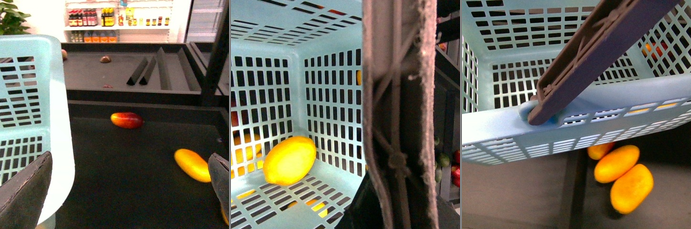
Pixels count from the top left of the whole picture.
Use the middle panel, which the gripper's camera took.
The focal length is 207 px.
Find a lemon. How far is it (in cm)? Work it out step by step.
Pixel: (289, 160)
Edges: (274, 146), (305, 176)
Size in the image = sqrt((305 - 274)^2 + (176 - 146)^2) = 43 px
Actual size ≈ 6.3 cm
Distance = focal length * actual size / size in the image = 207 * 6.3 / 43 = 30.3 cm
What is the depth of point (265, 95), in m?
0.300
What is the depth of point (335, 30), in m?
0.240
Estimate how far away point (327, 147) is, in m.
0.327
